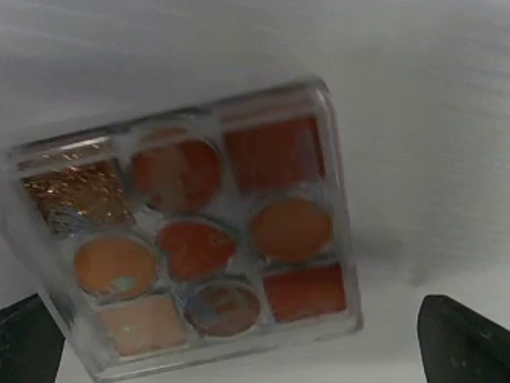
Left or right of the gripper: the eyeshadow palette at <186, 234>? Left.
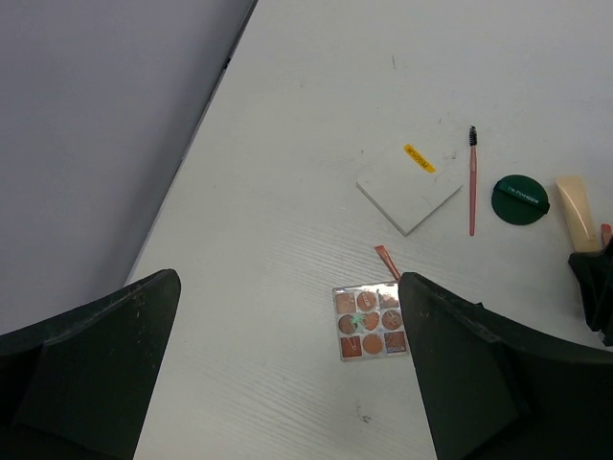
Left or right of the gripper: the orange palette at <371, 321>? Right.
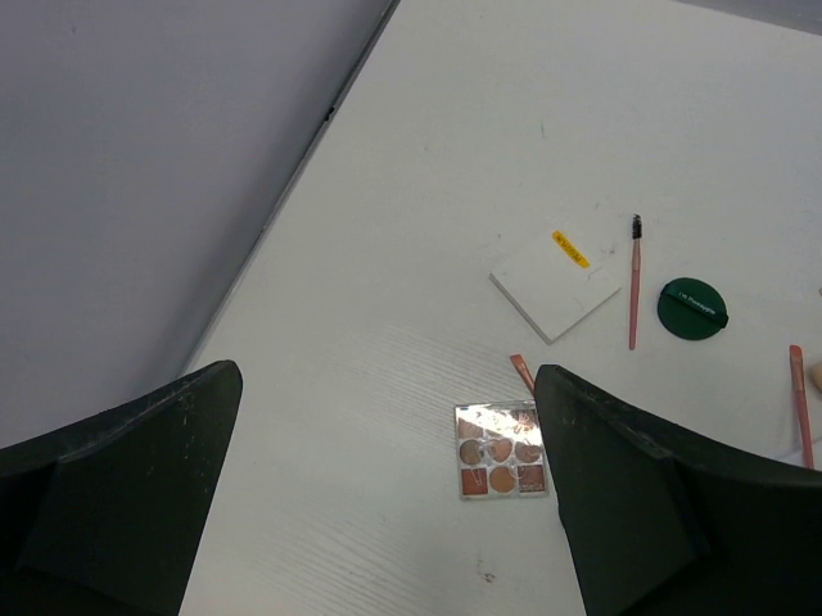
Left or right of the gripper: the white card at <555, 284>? Right.
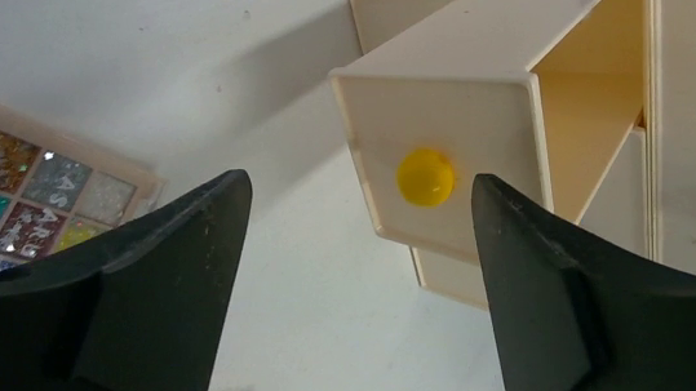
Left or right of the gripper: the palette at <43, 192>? Left.
